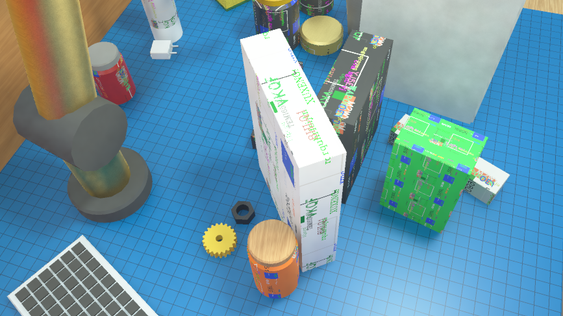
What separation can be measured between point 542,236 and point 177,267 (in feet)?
1.799

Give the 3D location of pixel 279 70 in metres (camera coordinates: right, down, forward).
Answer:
(-0.002, -0.101, 0.573)

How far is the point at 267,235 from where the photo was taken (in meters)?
0.623

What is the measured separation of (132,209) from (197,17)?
47.3 cm

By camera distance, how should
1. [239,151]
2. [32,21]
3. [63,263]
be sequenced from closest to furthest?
[32,21] → [63,263] → [239,151]

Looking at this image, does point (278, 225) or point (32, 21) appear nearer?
point (32, 21)

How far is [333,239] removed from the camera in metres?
0.671

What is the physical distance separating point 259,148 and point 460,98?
351 millimetres

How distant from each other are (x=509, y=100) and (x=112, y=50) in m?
0.708

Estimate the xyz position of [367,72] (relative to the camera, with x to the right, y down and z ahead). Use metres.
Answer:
(0.116, -0.116, 0.670)

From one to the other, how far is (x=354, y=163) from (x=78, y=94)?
39.2 cm

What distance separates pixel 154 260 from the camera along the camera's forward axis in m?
0.751

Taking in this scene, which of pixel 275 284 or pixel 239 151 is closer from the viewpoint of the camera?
pixel 275 284

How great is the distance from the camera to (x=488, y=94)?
0.903 meters

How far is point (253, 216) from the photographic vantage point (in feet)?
2.558

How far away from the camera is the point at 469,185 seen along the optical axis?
777 mm

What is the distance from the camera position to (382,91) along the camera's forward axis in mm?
769

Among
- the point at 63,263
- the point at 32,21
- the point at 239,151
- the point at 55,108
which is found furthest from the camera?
the point at 239,151

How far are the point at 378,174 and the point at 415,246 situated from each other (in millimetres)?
134

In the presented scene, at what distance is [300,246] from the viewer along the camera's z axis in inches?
26.21

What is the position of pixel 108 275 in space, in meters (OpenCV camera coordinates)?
(-0.252, 0.171, 0.724)

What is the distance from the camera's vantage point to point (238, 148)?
86.2 centimetres

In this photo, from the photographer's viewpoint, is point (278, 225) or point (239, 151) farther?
point (239, 151)
